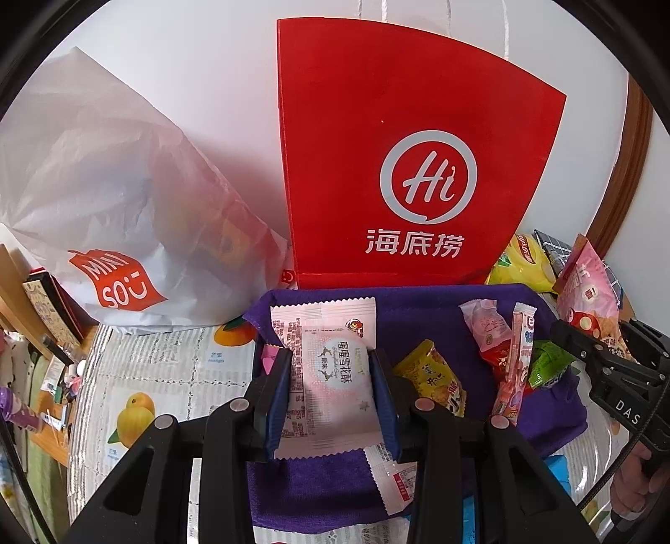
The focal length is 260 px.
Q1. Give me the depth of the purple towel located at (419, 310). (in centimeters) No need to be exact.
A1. around 27 centimeters

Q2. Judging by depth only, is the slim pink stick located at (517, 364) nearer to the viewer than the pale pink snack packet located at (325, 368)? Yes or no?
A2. no

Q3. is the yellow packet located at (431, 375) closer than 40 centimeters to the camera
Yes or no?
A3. yes

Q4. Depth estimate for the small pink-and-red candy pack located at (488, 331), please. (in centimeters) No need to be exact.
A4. around 24 centimeters

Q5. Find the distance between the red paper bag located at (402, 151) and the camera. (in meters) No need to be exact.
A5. around 0.16 meters

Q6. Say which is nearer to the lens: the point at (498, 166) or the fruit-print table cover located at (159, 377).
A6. the point at (498, 166)

